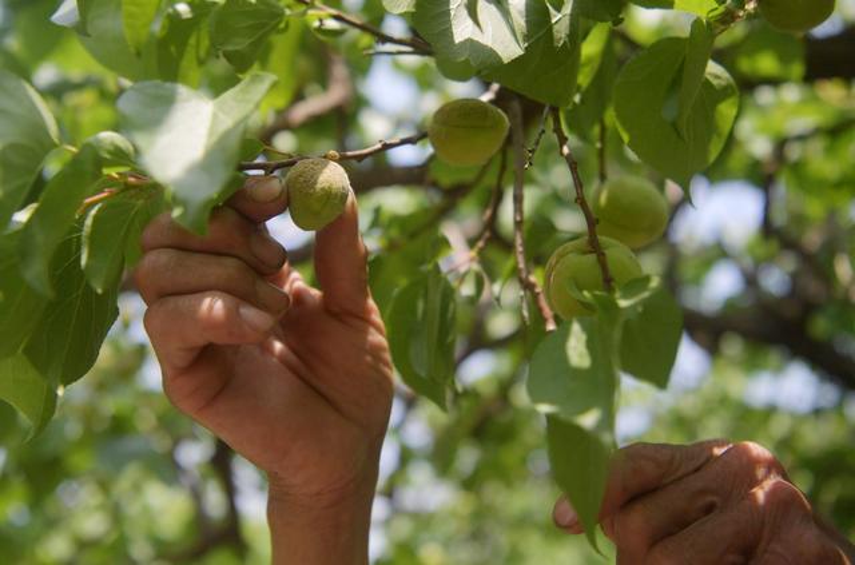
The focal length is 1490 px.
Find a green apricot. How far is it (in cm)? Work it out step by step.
Pixel: (585, 273)
Edges: (545, 293), (631, 250)
Apparent size = √((631 - 545)² + (293 - 250)²) = 96 px
Real size ≈ 4.5 cm
Depth = focal length · real size / apparent size = 1490 · 4.5 / 96 = 69.8 cm
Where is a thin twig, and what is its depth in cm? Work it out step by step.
Pixel: (519, 221)
Edges: (510, 100), (548, 330)
Apparent size = √((548 - 510)² + (330 - 100)²) = 233 px
Real size ≈ 11.8 cm
Depth = focal length · real size / apparent size = 1490 · 11.8 / 233 = 75.5 cm
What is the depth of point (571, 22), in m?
0.689
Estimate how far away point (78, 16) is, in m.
0.715
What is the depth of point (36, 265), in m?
0.565
